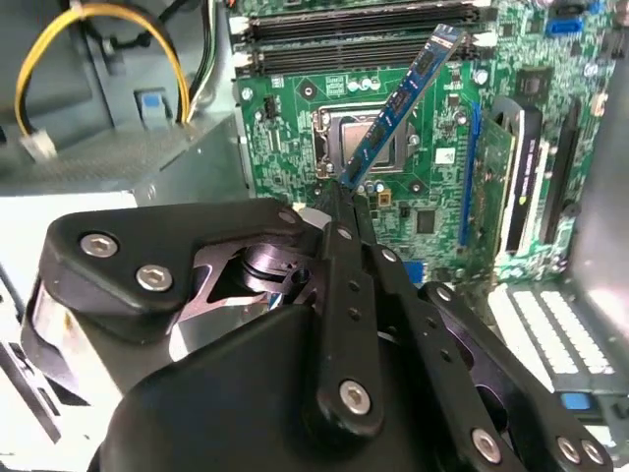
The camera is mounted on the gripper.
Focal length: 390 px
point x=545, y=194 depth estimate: 27 cm
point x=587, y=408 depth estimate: 21 cm
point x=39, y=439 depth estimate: 23 cm
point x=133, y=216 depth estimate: 9 cm
